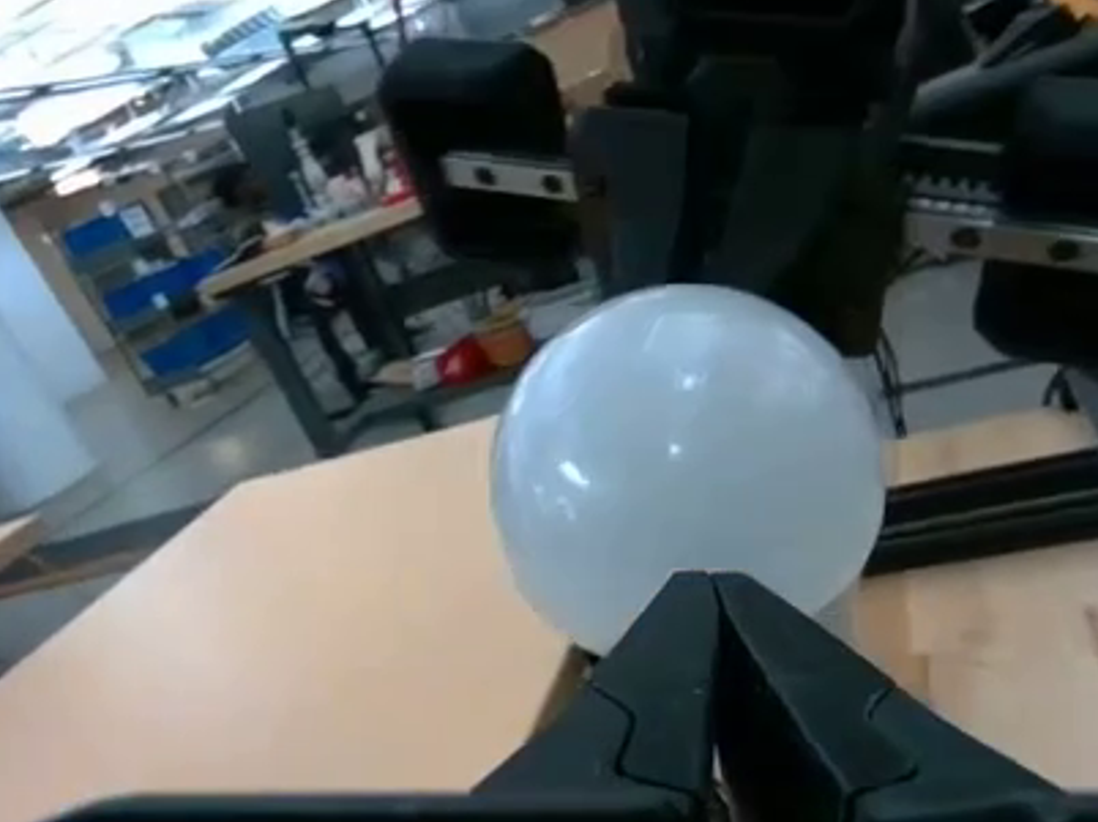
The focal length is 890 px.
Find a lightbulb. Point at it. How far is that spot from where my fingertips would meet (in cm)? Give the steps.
Where the fingertips would meet: at (713, 611), depth ~ 11.0 cm
Lightbulb: at (686, 460), depth ~ 12.5 cm
Ahead = object depth - fingertip depth = 12.5 - 11.0 = 1.5 cm
Right of the fingertips ~ -0.2 cm
Down from the fingertips ~ -1.9 cm
Distance = sqrt(ahead**2 + right**2 + down**2) = sqrt(1.5**2 + (-0.2)**2 + (-1.9)**2) = 2.4 cm
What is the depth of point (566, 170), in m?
0.217
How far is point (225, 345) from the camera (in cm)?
549.6
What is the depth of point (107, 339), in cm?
521.9
